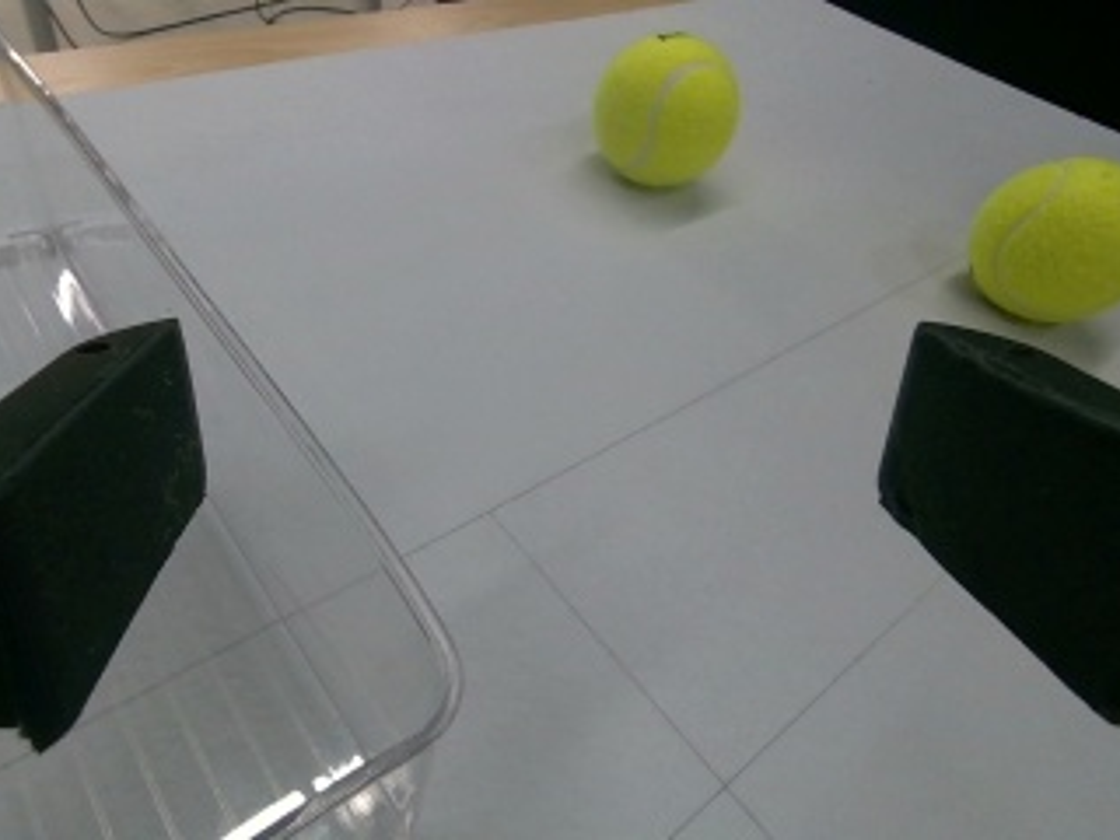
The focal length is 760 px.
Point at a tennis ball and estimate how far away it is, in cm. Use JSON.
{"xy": [1069, 246], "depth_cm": 29.0}
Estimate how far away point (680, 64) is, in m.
0.323
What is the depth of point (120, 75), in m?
0.422
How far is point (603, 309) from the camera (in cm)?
29.3
